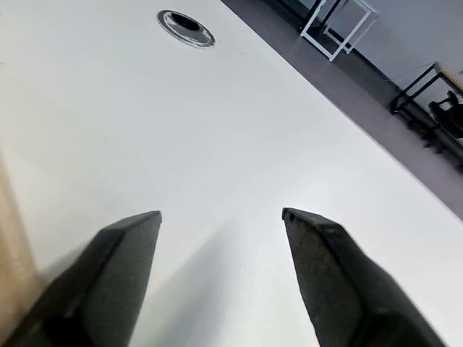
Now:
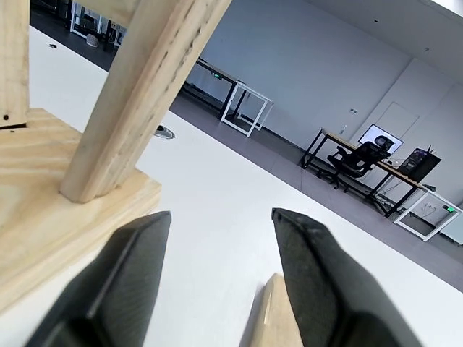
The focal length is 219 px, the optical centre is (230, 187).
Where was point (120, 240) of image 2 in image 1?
on the gripper
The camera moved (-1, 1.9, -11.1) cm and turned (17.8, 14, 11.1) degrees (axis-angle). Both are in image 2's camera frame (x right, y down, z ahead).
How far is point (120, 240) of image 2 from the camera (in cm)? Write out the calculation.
Match in image 1: it moves with the camera, so can't triangulate
Depth by eye ≈ 6.8 cm
